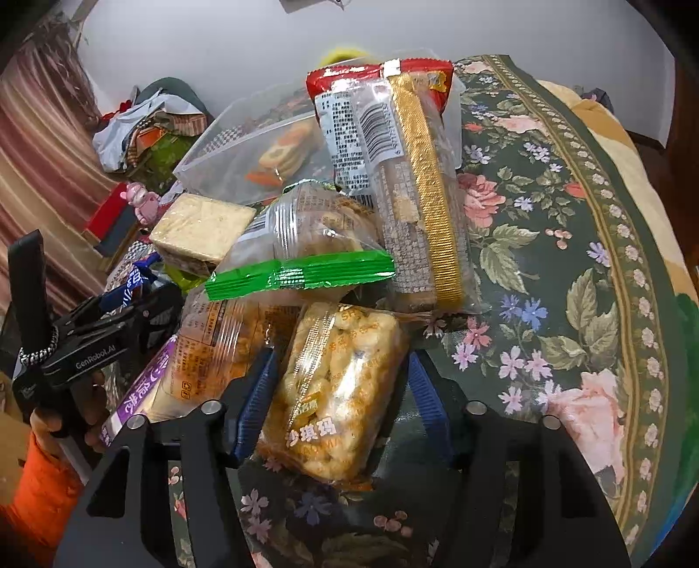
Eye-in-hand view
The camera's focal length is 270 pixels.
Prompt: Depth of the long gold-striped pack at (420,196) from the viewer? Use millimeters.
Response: I'd estimate 103 mm.

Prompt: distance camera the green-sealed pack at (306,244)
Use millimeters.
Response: Approximately 102 mm.

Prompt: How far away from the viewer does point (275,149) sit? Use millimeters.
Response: It's about 186 mm away.

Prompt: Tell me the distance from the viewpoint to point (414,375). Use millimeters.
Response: Close to 102 mm.

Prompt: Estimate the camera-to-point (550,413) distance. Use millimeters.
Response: 85 mm or so.

